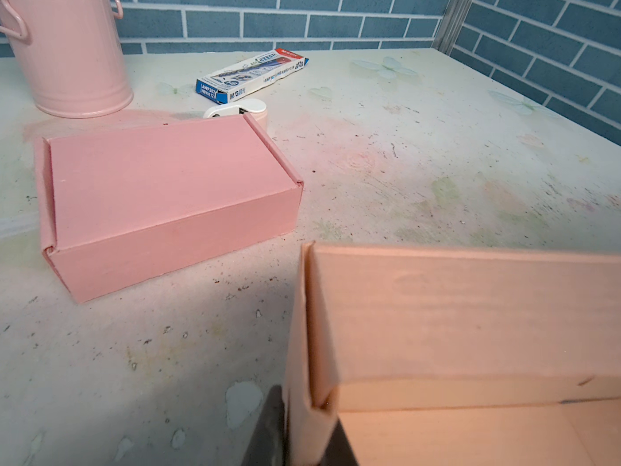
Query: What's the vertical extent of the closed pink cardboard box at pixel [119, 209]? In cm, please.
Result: around 4.4 centimeters
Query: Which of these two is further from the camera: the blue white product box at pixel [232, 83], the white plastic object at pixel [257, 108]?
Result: the blue white product box
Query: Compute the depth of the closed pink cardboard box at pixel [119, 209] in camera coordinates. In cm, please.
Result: around 17.3 centimeters
